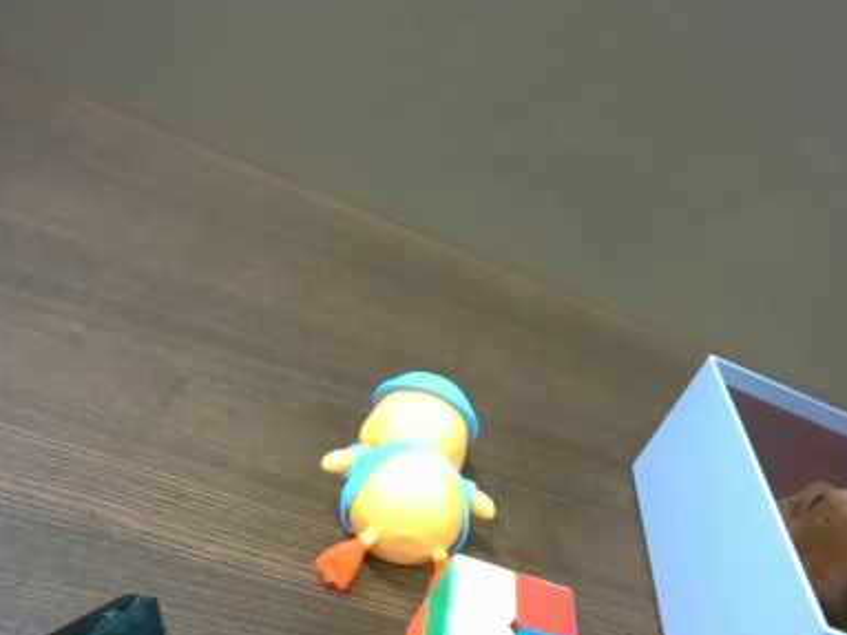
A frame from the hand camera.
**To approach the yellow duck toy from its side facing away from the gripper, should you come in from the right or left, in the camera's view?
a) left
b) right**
a)

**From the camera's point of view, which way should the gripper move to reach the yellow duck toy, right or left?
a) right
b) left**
b)

